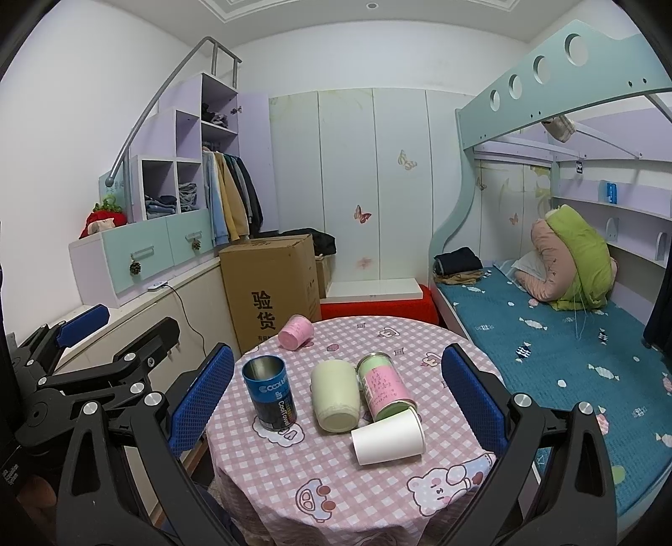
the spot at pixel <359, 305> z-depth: 1.625 m
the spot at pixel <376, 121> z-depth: 1.612 m
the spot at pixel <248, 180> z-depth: 1.650 m
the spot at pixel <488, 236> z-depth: 1.738 m
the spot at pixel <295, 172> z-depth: 1.779 m
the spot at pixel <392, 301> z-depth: 1.637 m
